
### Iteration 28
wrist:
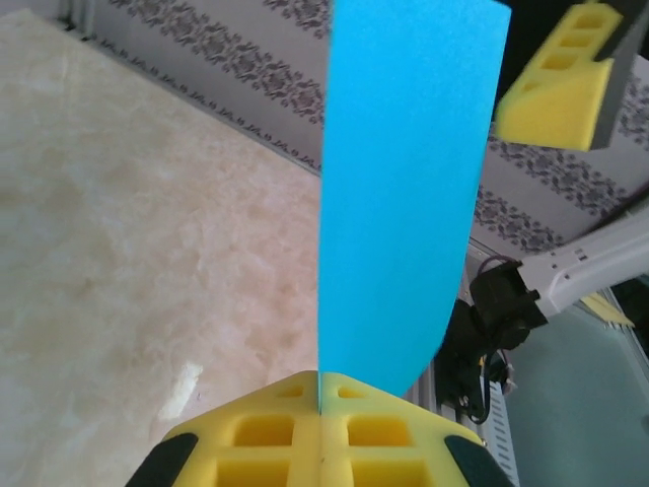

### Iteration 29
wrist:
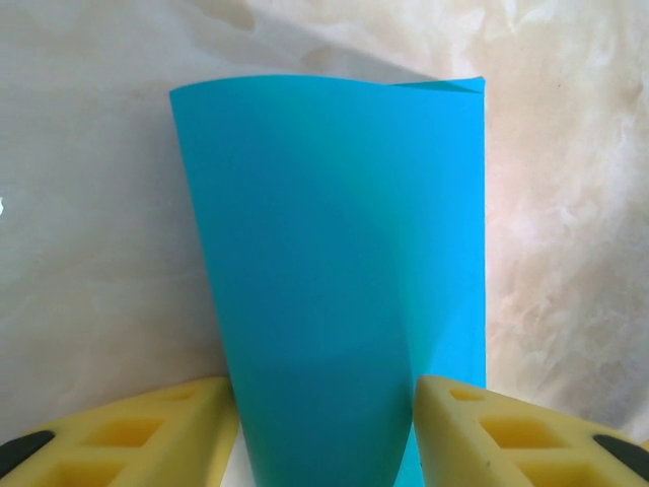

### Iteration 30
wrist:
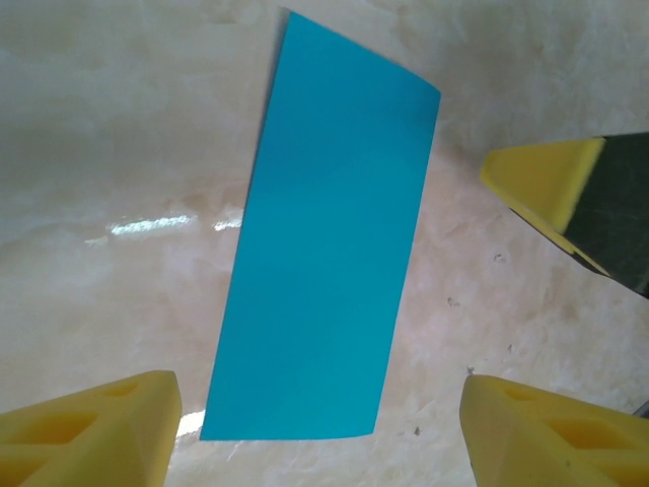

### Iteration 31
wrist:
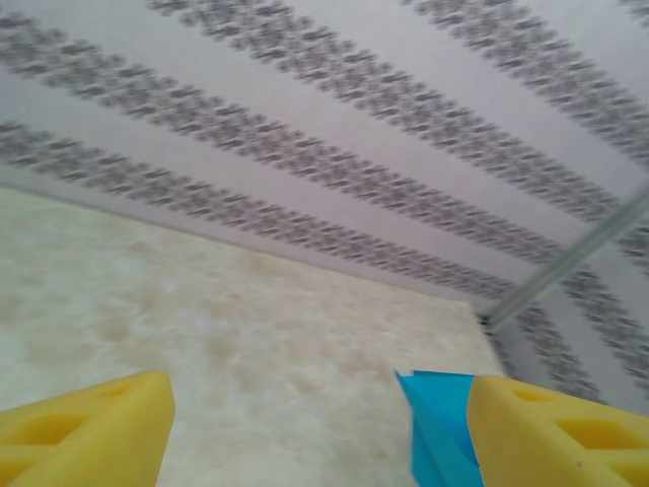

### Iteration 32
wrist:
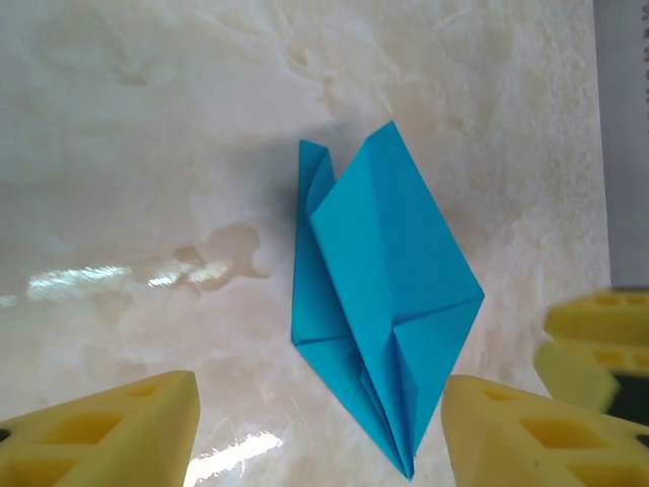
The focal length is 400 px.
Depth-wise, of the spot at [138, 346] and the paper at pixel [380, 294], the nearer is the spot at [138, 346].
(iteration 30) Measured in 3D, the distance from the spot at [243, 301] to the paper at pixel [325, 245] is 49 mm.
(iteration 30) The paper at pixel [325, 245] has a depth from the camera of 197 mm.
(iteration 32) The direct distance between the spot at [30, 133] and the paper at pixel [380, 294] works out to 150 mm.
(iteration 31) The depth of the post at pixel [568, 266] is 862 mm.
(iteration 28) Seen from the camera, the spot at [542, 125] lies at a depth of 136 mm.
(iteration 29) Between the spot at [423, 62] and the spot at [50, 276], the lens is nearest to the spot at [50, 276].
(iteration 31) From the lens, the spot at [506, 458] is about 77 mm away.
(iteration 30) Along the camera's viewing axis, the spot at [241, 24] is 165 mm out.
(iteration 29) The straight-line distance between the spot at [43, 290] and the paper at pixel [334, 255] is 55 mm.
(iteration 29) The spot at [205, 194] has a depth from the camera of 76 mm.
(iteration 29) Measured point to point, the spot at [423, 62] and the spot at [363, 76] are 19 mm apart.
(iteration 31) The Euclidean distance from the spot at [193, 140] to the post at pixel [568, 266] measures 806 mm.
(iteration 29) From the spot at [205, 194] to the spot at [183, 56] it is 26 mm.
